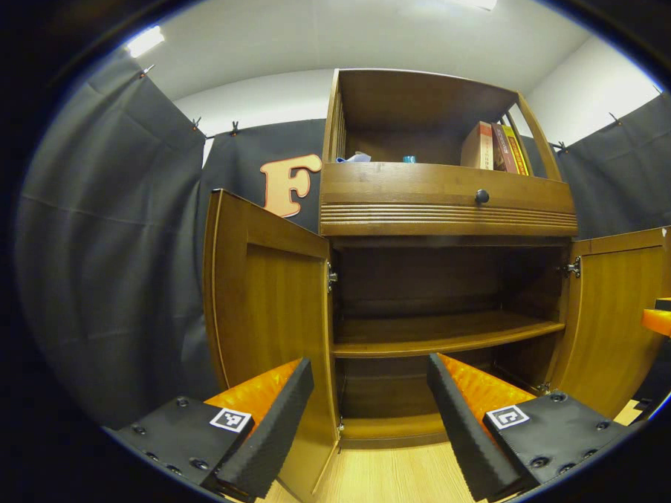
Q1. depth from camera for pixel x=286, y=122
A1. Around 109.3 cm.

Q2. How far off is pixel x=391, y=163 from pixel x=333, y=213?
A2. My estimate is 15.4 cm.

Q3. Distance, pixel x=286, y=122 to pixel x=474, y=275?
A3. About 121.4 cm apart.

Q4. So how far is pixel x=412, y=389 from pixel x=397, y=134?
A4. That's roughly 107.5 cm.

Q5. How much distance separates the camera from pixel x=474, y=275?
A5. I'd say 68.4 cm.

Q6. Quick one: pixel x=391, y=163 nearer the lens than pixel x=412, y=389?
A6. yes

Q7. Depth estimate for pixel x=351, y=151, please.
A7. Around 83.2 cm.

